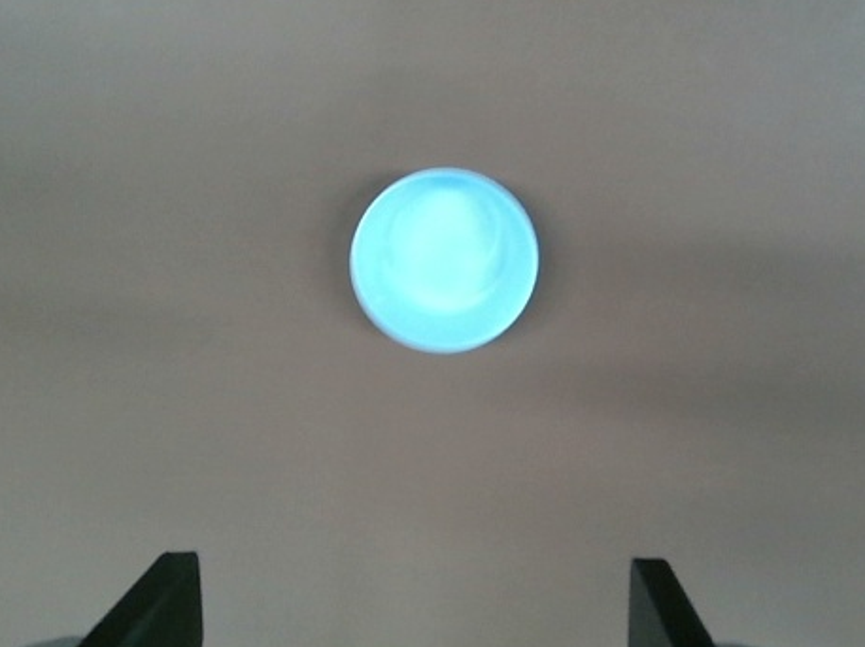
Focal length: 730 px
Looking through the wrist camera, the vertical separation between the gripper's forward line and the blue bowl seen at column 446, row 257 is 5.4 cm up.
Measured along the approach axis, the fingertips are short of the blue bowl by 35.8 cm.
